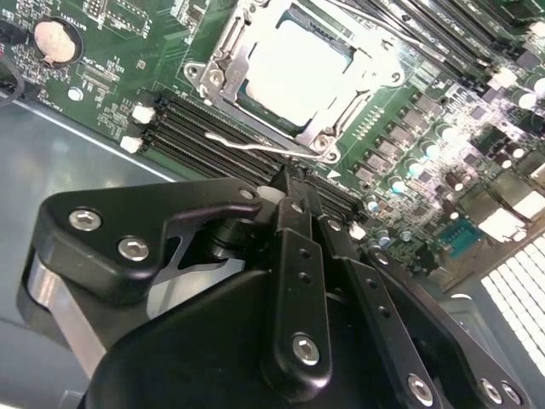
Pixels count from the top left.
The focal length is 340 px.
Measured from the camera, is the surface at (394, 25) farther than the surface at (435, 182)?
A. No
B. Yes
-> A
Could you work out the distance between the surface at (110, 66) and the surface at (189, 169)?
A. 3.9 cm
B. 7.1 cm
C. 1.2 cm
D. 2.1 cm
-> B
What's the distance to the surface at (420, 20) from the camera position?
A. 25.6 cm
B. 16.4 cm
-> B
is the surface at (110, 66) nearer to camera compared to the surface at (189, 169)
A. Yes
B. No
-> A
Can you tell how far the surface at (16, 105) is from the camera?
A. 18.5 cm
B. 10.1 cm
-> A
